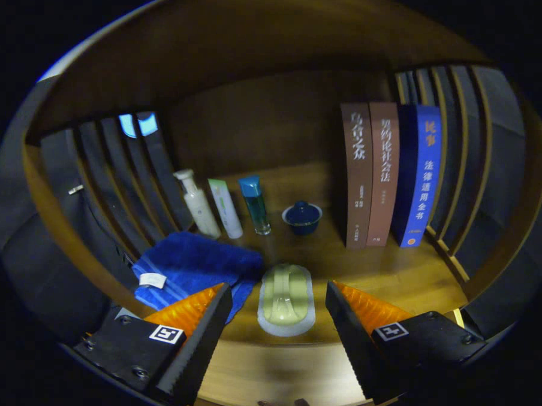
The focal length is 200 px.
> Which would the camera see as farther away: pixel (394,94) or the wooden countertop near (400,273)?
pixel (394,94)
> Pick the nearer of the white pump bottle near (197,203) and pixel (402,204).
pixel (402,204)
> As seen in the photo, which lies farther from the camera: the folded blue towel near (197,264) or pixel (362,88)?
pixel (362,88)
> So how far away from us is the white-and-green tube near (225,208) in this picture? (Unit: cm) Just the number.
37
> I need to know if the dark blue lidded cup near (303,217) is closer than 10cm to the camera. Write 1 for yes and 0 for no.
0
> Please estimate how far the dark blue lidded cup near (303,217) lies from the wooden countertop near (400,273). (Unit: cm) Just the number.
21
> Please identify which of pixel (284,352) and pixel (238,159) is nearest the camera.
pixel (284,352)
